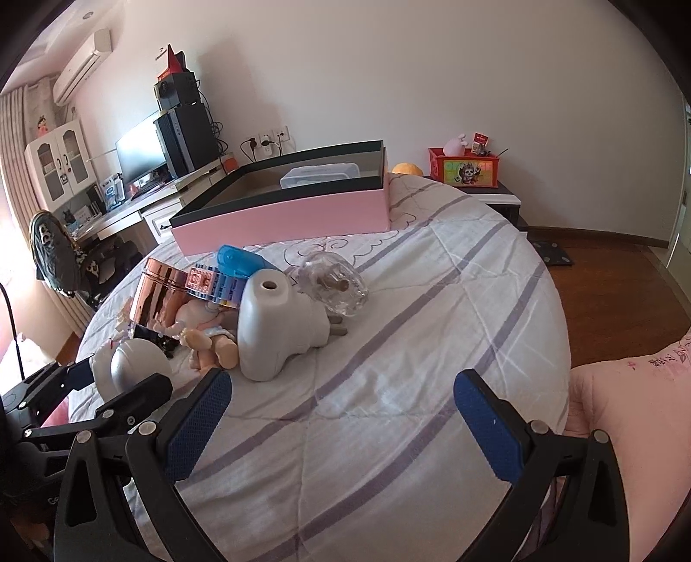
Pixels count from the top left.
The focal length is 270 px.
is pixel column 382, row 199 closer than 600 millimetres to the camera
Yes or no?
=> Yes
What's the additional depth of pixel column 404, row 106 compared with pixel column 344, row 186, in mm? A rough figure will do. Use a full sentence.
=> Pixel column 404, row 106 sits deeper in the scene than pixel column 344, row 186, by 838 millimetres.
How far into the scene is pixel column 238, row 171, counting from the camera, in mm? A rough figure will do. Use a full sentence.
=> The z-distance from the camera to pixel column 238, row 171 is 452 millimetres.
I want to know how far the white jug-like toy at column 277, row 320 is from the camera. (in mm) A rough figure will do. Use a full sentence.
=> Looking through the camera, the white jug-like toy at column 277, row 320 is about 141 millimetres away.
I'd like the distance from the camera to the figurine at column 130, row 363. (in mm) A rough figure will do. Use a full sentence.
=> From where the picture was taken, the figurine at column 130, row 363 is about 119 millimetres away.
